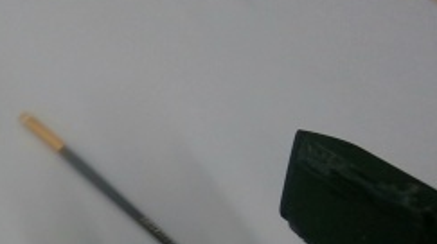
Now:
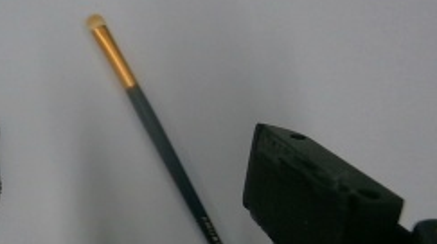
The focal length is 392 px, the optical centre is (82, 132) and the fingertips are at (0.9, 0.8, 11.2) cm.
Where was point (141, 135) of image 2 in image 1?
[76, 178]
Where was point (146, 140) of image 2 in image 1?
[82, 180]
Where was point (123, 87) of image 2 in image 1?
[53, 150]
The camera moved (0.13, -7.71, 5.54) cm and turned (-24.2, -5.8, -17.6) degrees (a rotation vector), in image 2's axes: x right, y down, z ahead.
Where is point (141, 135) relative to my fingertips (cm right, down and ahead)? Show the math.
Match in image 1: (76, 178)
Lens distortion: small
Without the rotation = (76, 178) rotated by (24.2, 5.8, 17.6) degrees = (128, 13)
Disparity in y = 13 - 135 = -122 px
Pixels from centre = 13 - 132 = -119 px
Depth = (focal length · move down - pixels from centre · move ahead) / disparity = (392 · (-7.71) - (-119) · 5.54) / (-122) = (-3022.32 - (-659.26)) / (-122) = -2363.06 / (-122) = 19.4 cm
Right of the camera = (x - centre x) · depth / focal length = (141 - 82) · 19.4 / 392 = 2.9 cm
Down from the camera = (y - centre y) · depth / focal length = (135 - 132) · 19.4 / 392 = 0.1 cm
Offset = (right, down, depth) - fingertips = (2.9, 0.1, 19.4) - (0.9, 0.8, 11.2) = (2.0, -0.7, 8.2) cm
Between the fingers? no
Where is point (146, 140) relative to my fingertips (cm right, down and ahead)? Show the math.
Match in image 1: (82, 180)
Lens distortion: small
Without the rotation = (82, 180) rotated by (24.2, 5.8, 17.6) degrees = (134, 17)
Disparity in y = 17 - 140 = -123 px
Pixels from centre = 17 - 132 = -115 px
Depth = (focal length · move down - pixels from centre · move ahead) / disparity = (392 · (-7.71) - (-115) · 5.54) / (-123) = (-3022.32 - (-637.1)) / (-123) = -2385.22 / (-123) = 19.4 cm
Right of the camera = (x - centre x) · depth / focal length = (146 - 82) · 19.4 / 392 = 3.2 cm
Down from the camera = (y - centre y) · depth / focal length = (140 - 132) · 19.4 / 392 = 0.4 cm
Offset = (right, down, depth) - fingertips = (3.2, 0.4, 19.4) - (0.9, 0.8, 11.2) = (2.3, -0.4, 8.2) cm
Between the fingers? no
